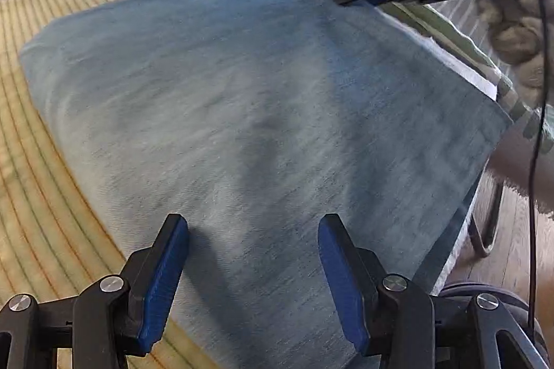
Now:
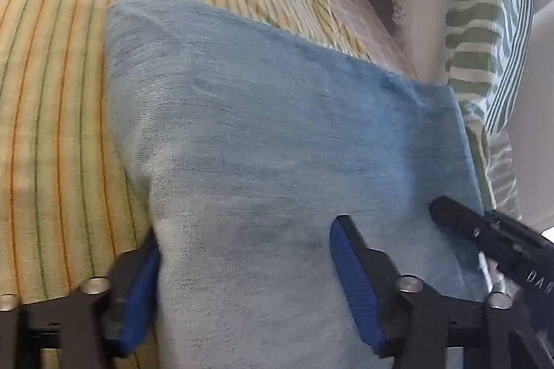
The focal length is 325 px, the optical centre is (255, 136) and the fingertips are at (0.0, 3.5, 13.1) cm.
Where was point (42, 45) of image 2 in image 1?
out of view
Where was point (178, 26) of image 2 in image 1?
[52, 39]
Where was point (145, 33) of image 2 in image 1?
[36, 54]
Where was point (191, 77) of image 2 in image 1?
[67, 59]
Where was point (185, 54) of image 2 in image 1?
[59, 50]
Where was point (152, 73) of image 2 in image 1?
[47, 70]
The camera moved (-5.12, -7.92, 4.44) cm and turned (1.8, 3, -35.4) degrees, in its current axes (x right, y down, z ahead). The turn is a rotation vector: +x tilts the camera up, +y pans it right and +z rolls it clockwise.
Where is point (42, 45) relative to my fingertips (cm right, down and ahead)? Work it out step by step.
In image 1: out of view, so can't triangulate
Estimated depth ≈ 12.0 cm
Right of the camera ≈ -9.7 cm
Down from the camera ≈ -4.2 cm
From the fingertips = (right, down, depth) - fingertips = (-9.7, -4.2, 12.0) - (0.0, 3.5, 13.1) = (-9.7, -7.7, -1.1) cm
If I closed now, would that point be between the fingertips? no
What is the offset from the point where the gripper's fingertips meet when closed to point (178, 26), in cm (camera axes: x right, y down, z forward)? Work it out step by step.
In image 1: (52, 39)
Lens distortion: too large to triangulate
Estimated depth ≈ 12.7 cm
Right of the camera ≈ -3.2 cm
Down from the camera ≈ -4.6 cm
From the fingertips = (right, down, depth) - fingertips = (-3.2, -4.6, 12.7) - (0.0, 3.5, 13.1) = (-3.2, -8.1, -0.4) cm
If I closed now, would that point be between the fingertips? no
